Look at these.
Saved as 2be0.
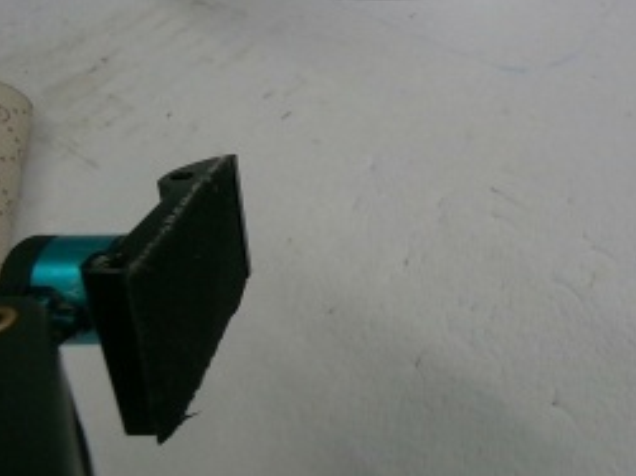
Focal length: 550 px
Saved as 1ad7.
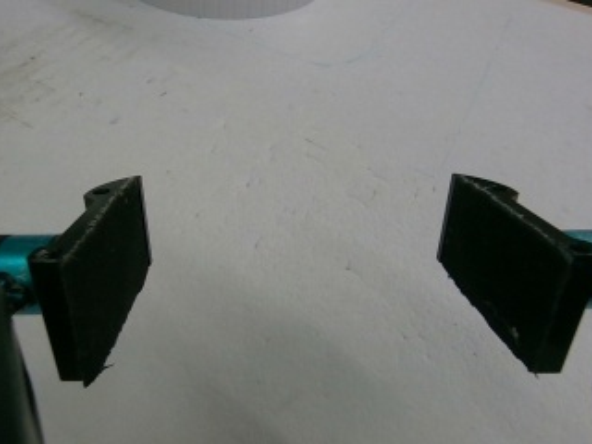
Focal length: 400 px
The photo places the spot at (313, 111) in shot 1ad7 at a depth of 22 cm.
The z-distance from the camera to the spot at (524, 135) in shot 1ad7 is 23 cm.
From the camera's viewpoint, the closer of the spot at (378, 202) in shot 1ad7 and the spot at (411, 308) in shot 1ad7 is the spot at (411, 308) in shot 1ad7.
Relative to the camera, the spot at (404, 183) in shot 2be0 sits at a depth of 19 cm.
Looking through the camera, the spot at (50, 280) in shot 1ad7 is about 7 cm away.
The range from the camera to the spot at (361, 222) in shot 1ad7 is 18 cm.
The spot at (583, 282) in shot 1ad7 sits 8 cm from the camera.
